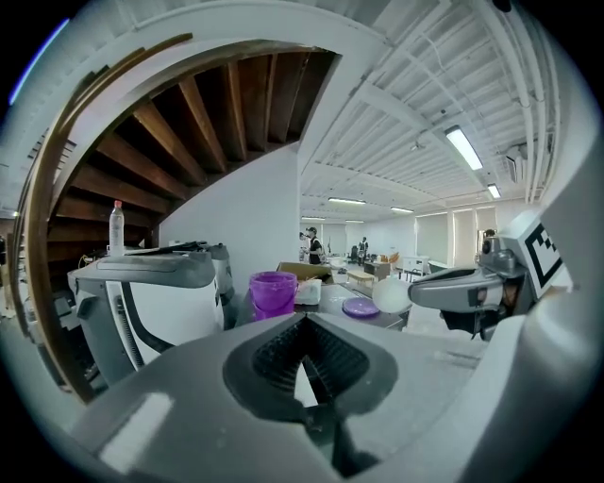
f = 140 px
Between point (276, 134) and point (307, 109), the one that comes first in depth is point (307, 109).
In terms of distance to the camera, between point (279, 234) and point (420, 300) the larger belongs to point (279, 234).
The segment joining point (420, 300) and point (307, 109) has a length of 1.83 meters.
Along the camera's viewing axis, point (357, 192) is 3.78 meters out.
